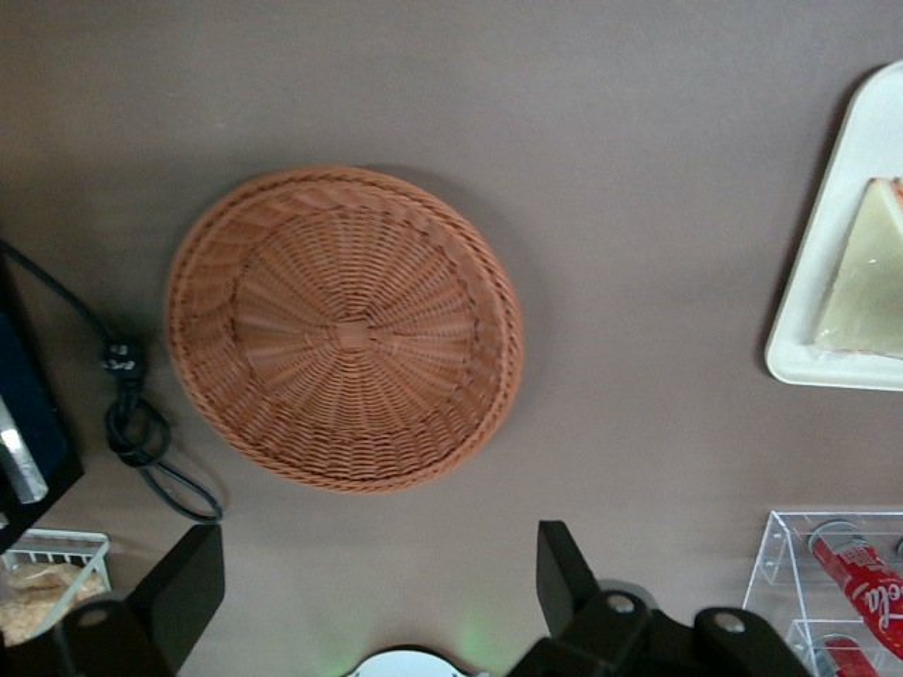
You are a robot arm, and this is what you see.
Question: Estimate the basket @ <343, 316>'s real width, not how big it looks in the image. [cm]
Answer: 28.8 cm

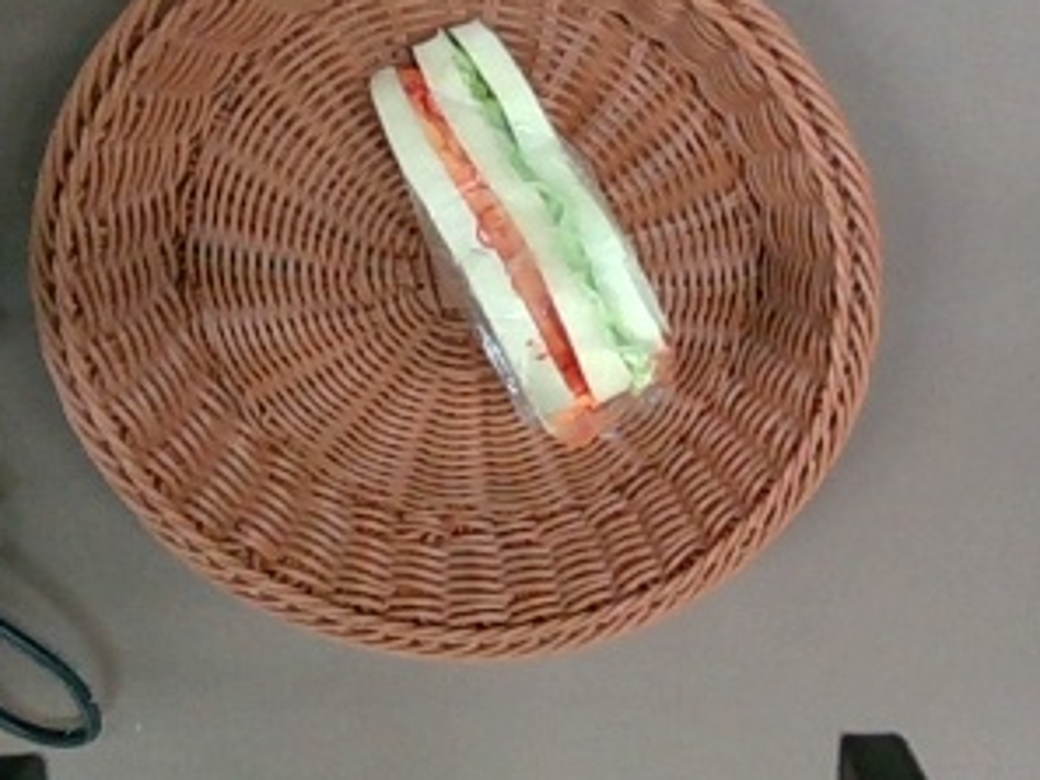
Question: Estimate the sandwich's real width, not how big it looks in the image. [cm]
Answer: 5.1 cm

